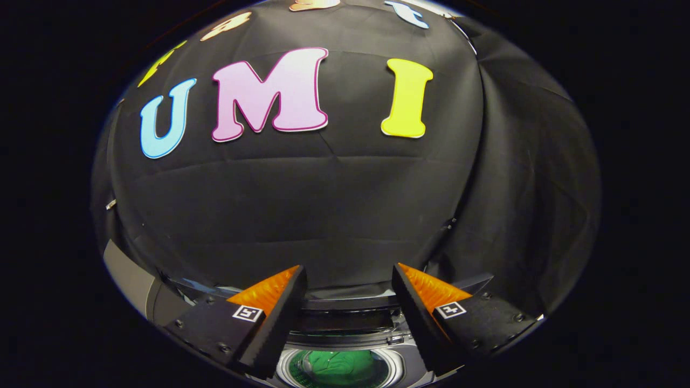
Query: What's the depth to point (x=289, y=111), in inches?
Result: roughly 15.7 in
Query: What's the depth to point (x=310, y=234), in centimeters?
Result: roughly 60.3 cm
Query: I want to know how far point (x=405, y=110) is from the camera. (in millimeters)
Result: roughly 450 mm
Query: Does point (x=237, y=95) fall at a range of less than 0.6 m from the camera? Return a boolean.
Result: true
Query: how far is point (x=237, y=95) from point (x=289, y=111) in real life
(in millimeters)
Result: roughly 182 mm
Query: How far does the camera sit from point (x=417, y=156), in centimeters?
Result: roughly 53.3 cm
